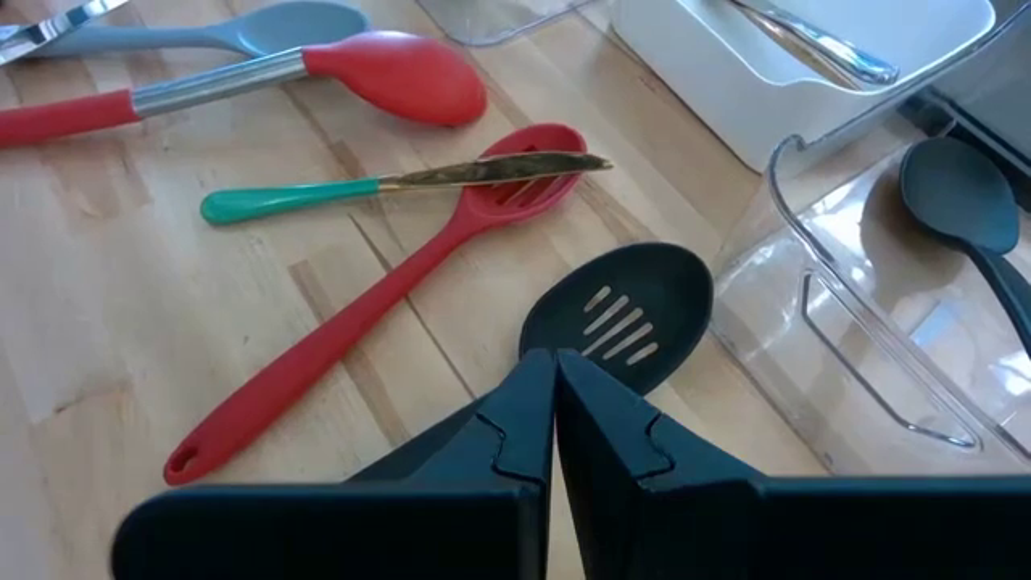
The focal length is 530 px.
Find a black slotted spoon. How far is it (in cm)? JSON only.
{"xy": [621, 314], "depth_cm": 27.3}
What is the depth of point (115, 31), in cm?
33.4
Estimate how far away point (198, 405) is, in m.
0.25
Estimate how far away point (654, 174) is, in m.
0.33
